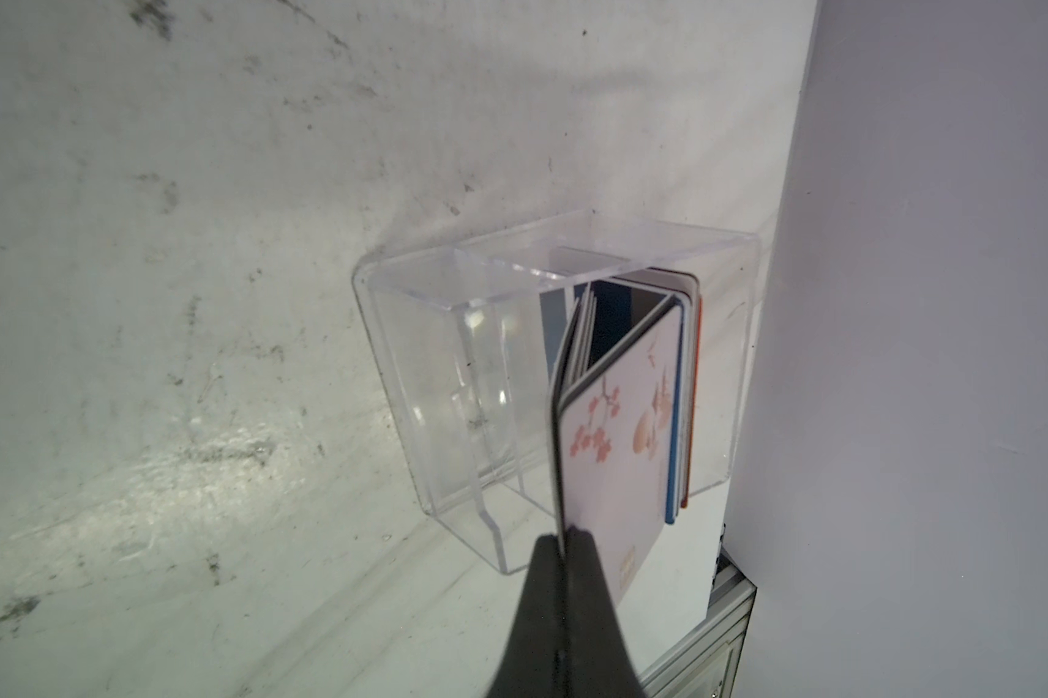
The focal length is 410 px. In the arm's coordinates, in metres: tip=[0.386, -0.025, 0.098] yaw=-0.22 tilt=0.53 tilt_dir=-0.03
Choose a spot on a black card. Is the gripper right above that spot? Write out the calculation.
Black card: pixel (556, 448)
Where the gripper would land: (453, 385)
Gap right in the picture ~ -0.001 m
Gap up in the picture ~ 0.028 m (as if seen from straight overhead; perspective puts the point's pixel below the landing spot)
Picture right, in the arm's axes = (cos(yaw), sin(yaw)) = (cos(-0.22), sin(-0.22)) = (0.976, -0.218)
Picture up, in the arm's axes = (-sin(yaw), cos(yaw)) = (0.218, 0.976)
Move = gap right * picture right + gap up * picture up = -0.001 * (0.976, -0.218) + 0.028 * (0.218, 0.976) = (0.005, 0.028) m
New position = tip + move = (0.386, -0.025) + (0.005, 0.028) = (0.391, 0.003) m
Length of the move = sqrt(0.005**2 + 0.028**2) = 0.028 m
Lined up (within 0.02 m)? 0.028 >= 0.02, so no
